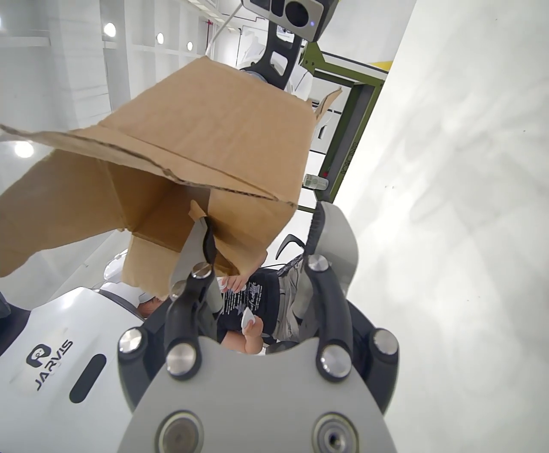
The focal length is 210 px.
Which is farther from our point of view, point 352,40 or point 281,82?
point 352,40

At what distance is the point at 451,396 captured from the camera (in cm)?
18.9

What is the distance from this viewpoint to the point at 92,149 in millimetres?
67

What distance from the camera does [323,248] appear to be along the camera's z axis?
92 mm

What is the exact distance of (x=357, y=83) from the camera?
1000 millimetres

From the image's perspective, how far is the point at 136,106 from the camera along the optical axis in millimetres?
84

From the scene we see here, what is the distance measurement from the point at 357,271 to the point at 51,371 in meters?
0.545

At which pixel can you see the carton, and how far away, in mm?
(206, 141), 84 mm

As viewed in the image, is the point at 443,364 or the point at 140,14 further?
the point at 140,14

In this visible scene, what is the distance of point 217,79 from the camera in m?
0.110

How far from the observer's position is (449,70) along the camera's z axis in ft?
0.874

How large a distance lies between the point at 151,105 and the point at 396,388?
1.368 ft

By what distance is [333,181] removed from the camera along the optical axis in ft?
3.759

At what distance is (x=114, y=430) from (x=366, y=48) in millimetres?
3051

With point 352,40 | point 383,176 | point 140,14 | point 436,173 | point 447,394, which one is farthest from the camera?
point 140,14

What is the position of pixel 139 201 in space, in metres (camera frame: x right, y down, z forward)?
(-0.077, -0.010, 0.126)

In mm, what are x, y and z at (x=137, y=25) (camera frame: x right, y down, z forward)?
(-2481, -3776, 3733)

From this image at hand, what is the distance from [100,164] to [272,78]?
0.645ft
